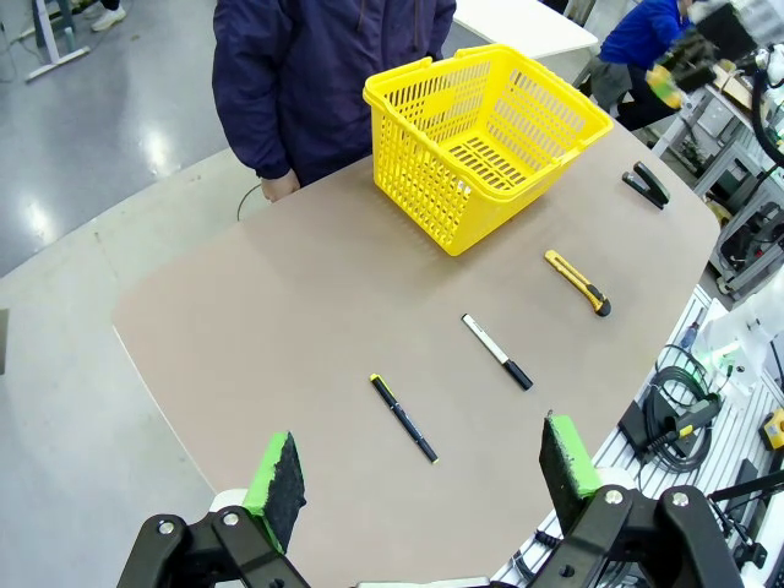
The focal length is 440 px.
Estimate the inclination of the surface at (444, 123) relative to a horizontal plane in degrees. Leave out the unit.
84

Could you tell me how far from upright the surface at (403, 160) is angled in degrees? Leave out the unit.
7

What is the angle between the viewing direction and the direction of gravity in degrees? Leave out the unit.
32

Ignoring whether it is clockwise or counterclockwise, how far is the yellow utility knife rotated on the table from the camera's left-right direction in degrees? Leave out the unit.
50

